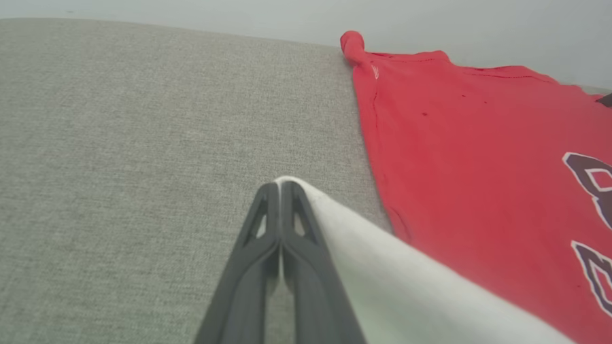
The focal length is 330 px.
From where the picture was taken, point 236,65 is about 28.5 cm away.
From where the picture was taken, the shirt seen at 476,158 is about 22.8 cm away.
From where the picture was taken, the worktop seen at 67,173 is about 17.3 cm away.
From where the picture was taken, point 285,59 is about 30.9 cm away.
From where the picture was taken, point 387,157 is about 21.4 cm away.
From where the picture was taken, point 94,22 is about 32.4 cm away.
